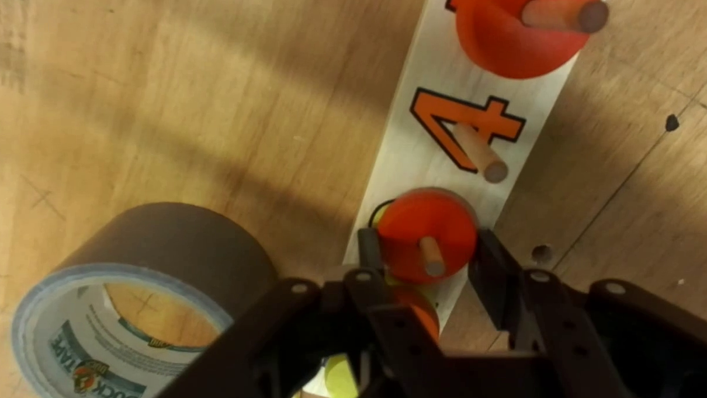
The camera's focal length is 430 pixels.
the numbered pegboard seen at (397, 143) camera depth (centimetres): 17.0
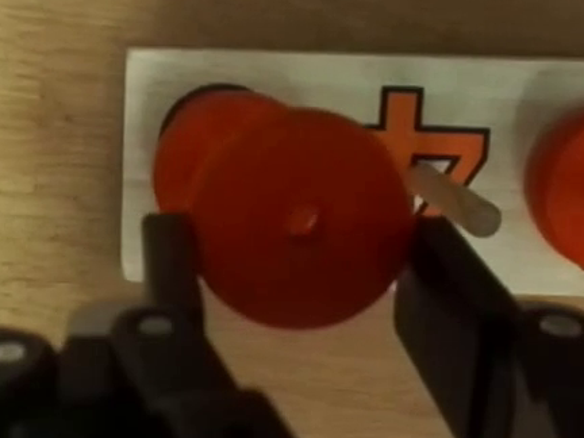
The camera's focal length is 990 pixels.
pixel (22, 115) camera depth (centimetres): 22.3
